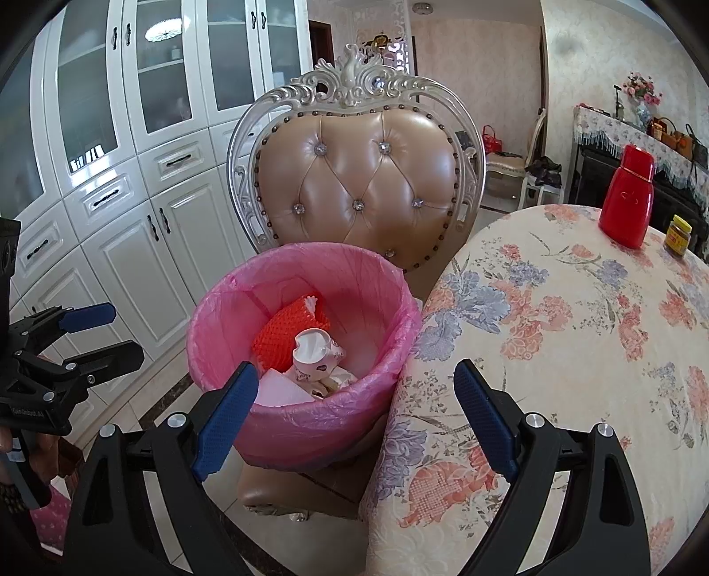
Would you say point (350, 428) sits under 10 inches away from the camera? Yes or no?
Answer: Yes
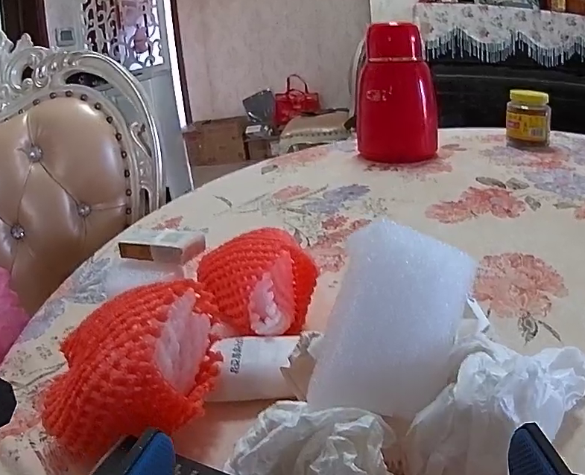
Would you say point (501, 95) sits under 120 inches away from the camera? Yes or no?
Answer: Yes
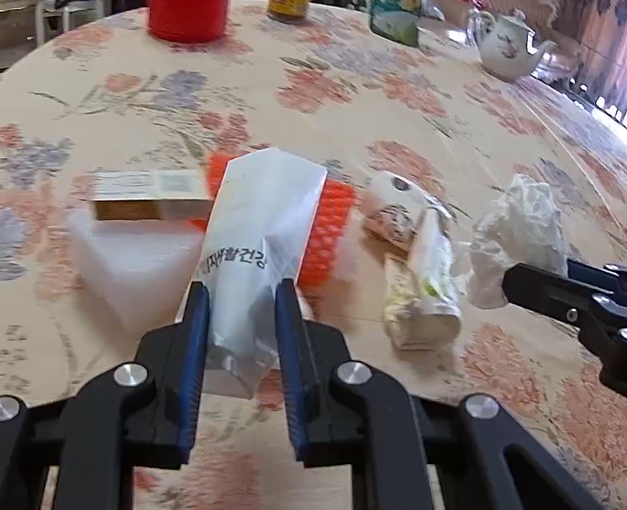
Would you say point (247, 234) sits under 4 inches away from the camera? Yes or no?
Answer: No
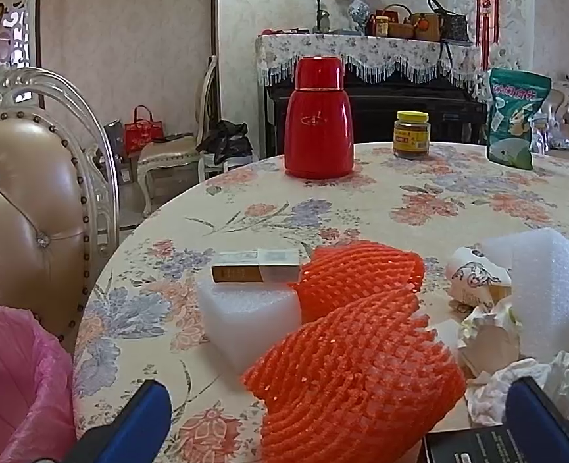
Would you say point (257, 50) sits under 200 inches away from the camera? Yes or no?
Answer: Yes
